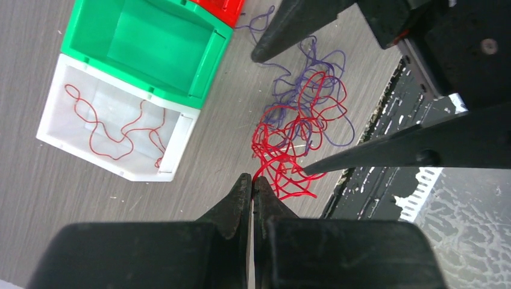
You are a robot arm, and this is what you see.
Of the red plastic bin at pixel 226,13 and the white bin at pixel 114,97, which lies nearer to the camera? The red plastic bin, it seems.
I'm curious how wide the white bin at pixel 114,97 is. About 0.118 m across.
